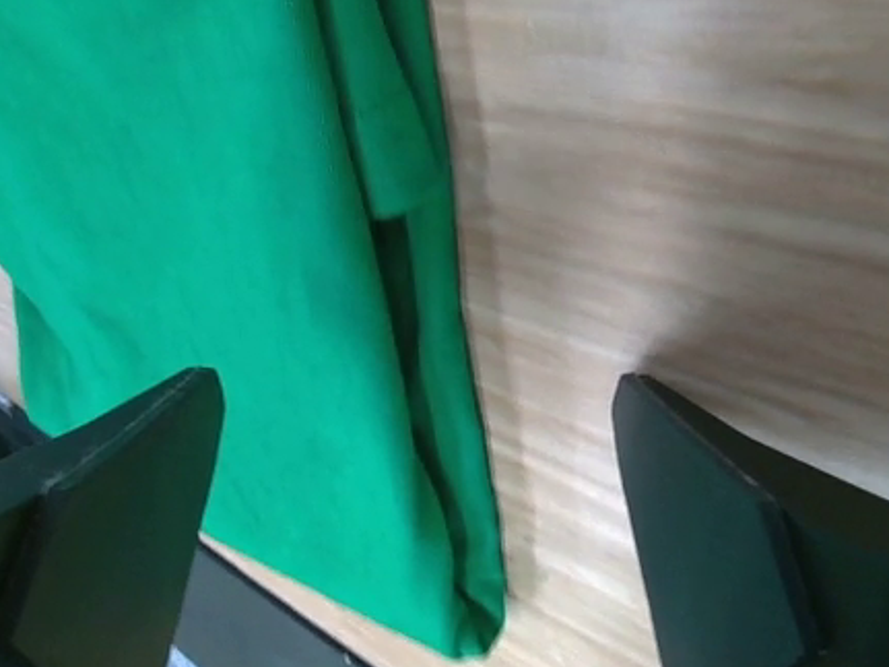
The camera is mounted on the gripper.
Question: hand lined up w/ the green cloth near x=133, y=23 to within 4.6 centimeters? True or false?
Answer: False

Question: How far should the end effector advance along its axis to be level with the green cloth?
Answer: 6.3 centimeters

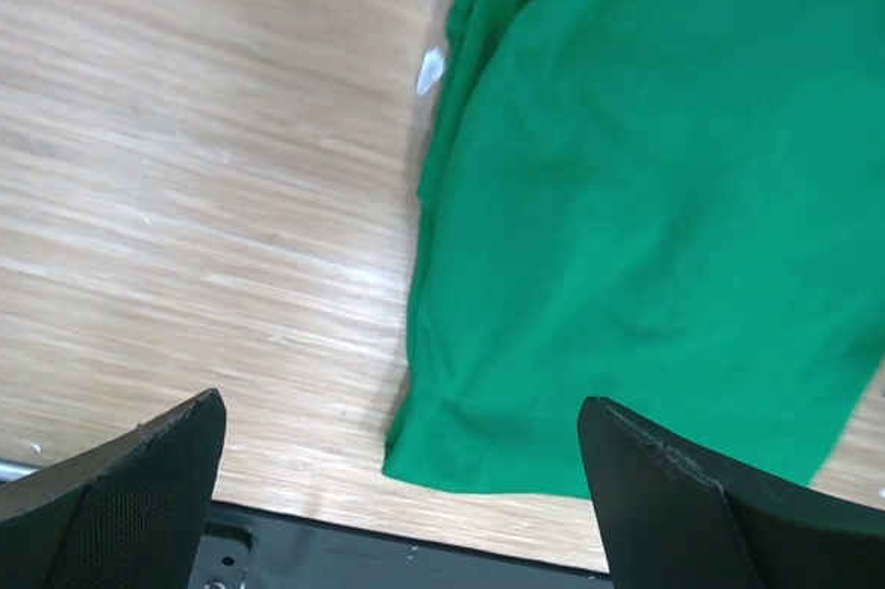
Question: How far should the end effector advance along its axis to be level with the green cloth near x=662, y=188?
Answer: 11.5 centimeters

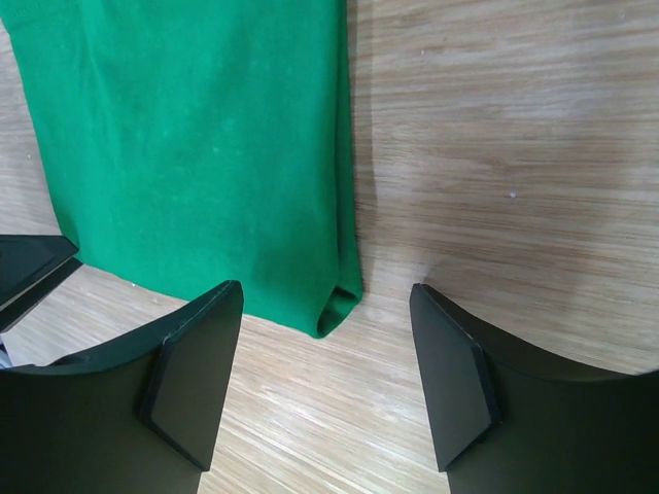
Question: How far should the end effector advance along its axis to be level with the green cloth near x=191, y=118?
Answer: 7.6 centimeters

